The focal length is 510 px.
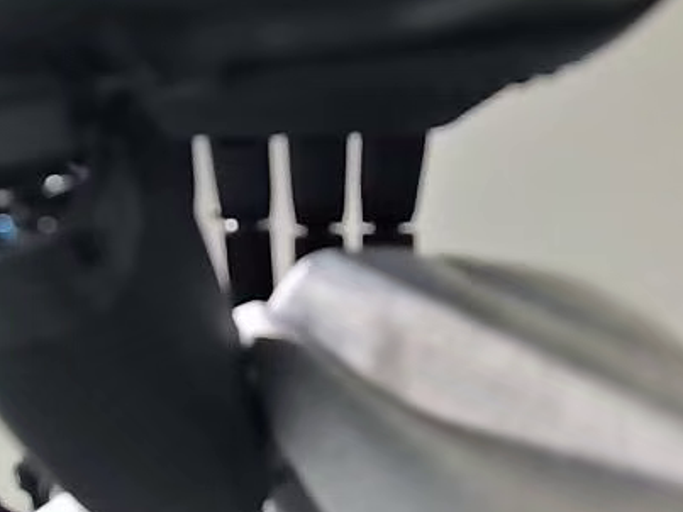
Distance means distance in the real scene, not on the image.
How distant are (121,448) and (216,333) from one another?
0.021m

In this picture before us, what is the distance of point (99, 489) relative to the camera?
0.076 metres

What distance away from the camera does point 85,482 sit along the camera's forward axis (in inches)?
2.95

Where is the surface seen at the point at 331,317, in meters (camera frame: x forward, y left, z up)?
(0.092, 0.002, -0.011)

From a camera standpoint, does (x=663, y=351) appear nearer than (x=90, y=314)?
No

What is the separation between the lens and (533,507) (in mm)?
73

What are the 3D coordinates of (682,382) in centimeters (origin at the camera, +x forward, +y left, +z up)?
(7.8, -5.0, -1.8)

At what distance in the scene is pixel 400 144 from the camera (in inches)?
4.61

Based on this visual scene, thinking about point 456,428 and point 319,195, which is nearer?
point 456,428

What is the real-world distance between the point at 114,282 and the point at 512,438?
0.198 ft

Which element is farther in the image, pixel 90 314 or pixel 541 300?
pixel 541 300

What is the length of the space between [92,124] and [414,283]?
0.188ft

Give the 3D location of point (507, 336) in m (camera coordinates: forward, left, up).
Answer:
(0.082, -0.026, -0.013)

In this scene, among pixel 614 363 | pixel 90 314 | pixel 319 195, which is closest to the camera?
pixel 90 314

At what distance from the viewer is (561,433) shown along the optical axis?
0.250 ft

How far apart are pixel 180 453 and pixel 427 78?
0.064 m

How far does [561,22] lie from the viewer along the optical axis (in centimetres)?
6.4

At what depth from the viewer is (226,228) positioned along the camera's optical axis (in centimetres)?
12.7

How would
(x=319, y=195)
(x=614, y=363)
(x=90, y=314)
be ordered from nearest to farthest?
(x=90, y=314)
(x=614, y=363)
(x=319, y=195)

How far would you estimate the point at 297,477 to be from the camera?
3.48 inches

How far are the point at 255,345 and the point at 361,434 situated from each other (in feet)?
0.083

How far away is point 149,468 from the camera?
75 millimetres
